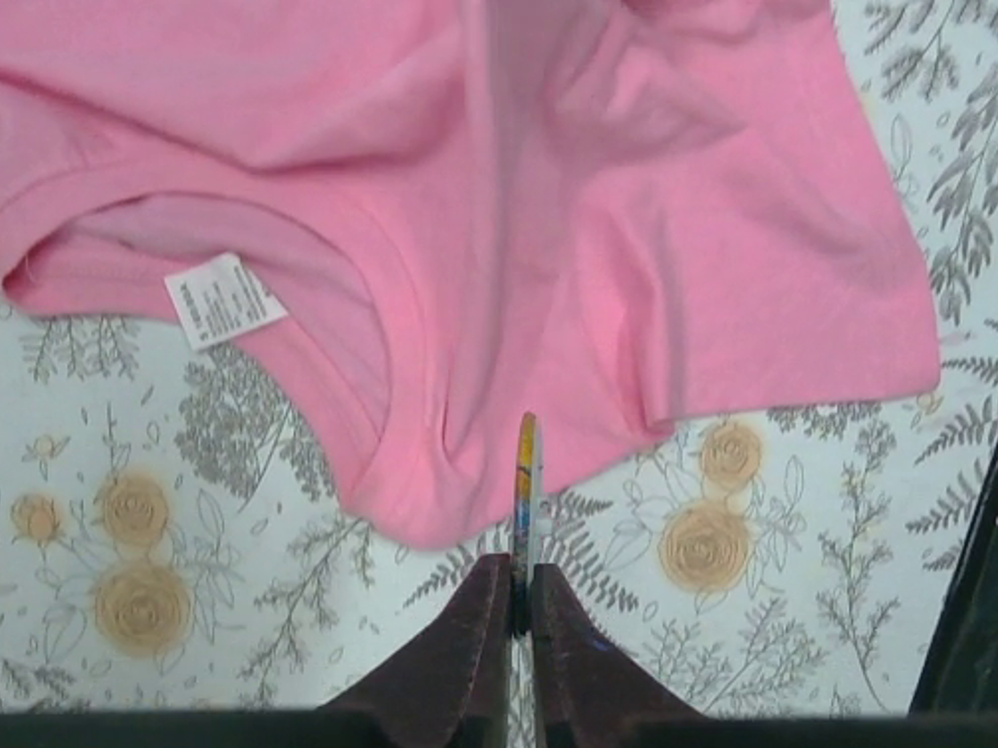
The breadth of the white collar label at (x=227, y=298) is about 36 millimetres.
